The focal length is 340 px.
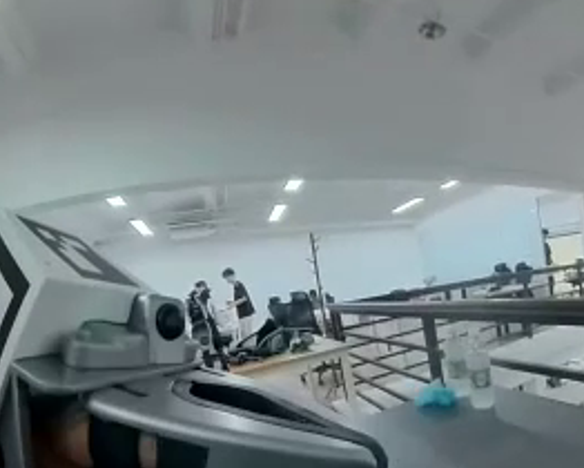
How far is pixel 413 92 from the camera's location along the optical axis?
11.151 feet

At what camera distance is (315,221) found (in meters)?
6.776

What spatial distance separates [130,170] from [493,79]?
155.02 inches

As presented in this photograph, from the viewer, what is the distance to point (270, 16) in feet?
9.876

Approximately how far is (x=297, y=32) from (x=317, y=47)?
0.763 feet

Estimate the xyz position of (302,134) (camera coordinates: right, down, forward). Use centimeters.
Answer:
(6.5, -89.1, 318.4)

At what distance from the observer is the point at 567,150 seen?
3870 millimetres

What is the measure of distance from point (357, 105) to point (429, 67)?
996mm

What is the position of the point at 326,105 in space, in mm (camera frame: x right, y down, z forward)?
(270, -1194, 3222)

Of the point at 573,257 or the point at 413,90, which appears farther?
the point at 573,257

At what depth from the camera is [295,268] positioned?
6.588 m

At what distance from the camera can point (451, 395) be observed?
83.9 centimetres

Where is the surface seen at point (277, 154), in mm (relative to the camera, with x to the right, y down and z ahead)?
(-139, -692, 3151)

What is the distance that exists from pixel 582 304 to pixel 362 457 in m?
0.935

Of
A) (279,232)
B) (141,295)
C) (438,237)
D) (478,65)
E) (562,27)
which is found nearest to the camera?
(141,295)

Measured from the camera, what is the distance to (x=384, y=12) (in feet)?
9.889

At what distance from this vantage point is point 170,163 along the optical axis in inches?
116.70

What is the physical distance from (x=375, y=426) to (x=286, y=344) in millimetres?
1721

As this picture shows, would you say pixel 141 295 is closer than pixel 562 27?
Yes

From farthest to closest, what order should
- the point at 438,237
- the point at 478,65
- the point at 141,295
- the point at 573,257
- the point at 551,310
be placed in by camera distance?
the point at 438,237, the point at 573,257, the point at 478,65, the point at 551,310, the point at 141,295

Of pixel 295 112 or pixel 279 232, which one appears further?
pixel 279 232

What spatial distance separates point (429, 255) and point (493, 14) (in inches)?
166.41

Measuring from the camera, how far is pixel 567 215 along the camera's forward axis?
4.459 metres
